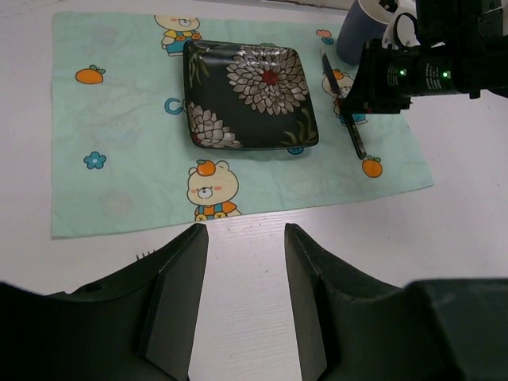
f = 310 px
Q: Robot self-check: advance 0.2 metres in gripper direction; still short of the plate at (250, 95)?
[1] Yes
[2] No
A: 1
Q: Give me the side offset to the placemat at (119, 119), measured from the fingertips.
[1] 0.18 metres left
[2] 0.18 metres right
A: 1
Q: how far do I still have to push forward to be even with the placemat at (119, 119)
[1] 0.27 metres
[2] 0.18 metres
[3] 0.40 metres
A: 1
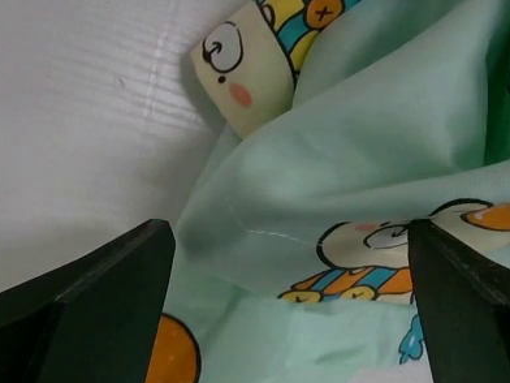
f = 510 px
Q: Robot self-check: advance 0.04 metres in gripper direction; still short of the cloth at (433, 115)?
[1] No
[2] Yes
A: 1
Q: Give me the side offset to the cloth at (433, 115), measured from the fingertips.
[1] 0.04 metres right
[2] 0.04 metres left
A: 1
